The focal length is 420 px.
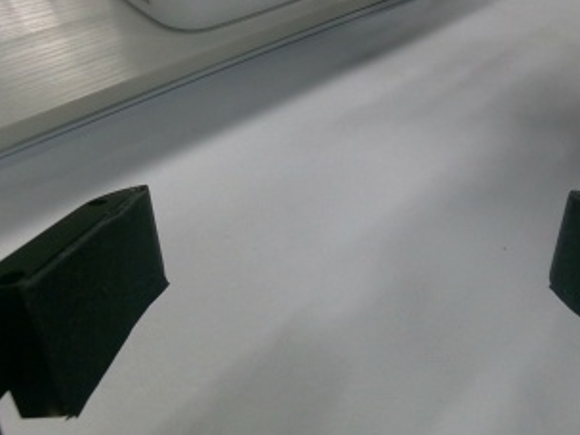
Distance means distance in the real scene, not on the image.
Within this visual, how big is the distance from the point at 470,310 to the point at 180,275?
108mm

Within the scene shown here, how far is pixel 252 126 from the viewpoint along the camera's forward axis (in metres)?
0.211

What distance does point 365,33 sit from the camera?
10.69 inches

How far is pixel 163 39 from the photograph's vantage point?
9.22 inches

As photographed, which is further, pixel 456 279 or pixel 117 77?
pixel 117 77

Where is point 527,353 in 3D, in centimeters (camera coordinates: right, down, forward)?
(8.4, 4.8, 13.9)

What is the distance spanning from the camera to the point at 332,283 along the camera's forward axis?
0.156 metres

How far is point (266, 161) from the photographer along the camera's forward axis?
196 millimetres

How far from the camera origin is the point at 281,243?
0.167 m

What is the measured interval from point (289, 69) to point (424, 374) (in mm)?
182

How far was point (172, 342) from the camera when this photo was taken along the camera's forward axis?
0.141 m

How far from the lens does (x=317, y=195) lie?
0.599 feet

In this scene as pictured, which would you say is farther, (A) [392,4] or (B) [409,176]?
(A) [392,4]

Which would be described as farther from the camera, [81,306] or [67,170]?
[67,170]

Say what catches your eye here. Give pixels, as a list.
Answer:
- container (210, 0)

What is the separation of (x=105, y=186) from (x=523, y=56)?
0.266 meters

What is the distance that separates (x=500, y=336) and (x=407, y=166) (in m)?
0.088

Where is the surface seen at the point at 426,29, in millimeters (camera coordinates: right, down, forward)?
(95, -131, 279)
